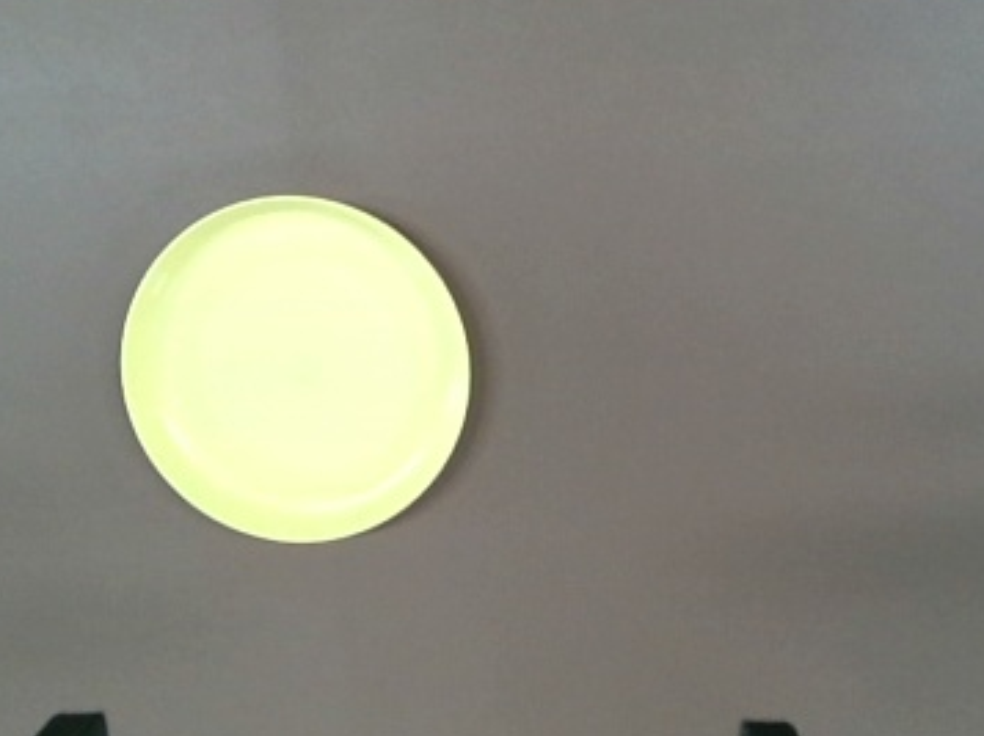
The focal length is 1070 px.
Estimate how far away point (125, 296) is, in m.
0.57
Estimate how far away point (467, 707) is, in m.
0.59
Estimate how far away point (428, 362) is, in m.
0.56
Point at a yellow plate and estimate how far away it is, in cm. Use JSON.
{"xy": [293, 368], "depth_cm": 56.6}
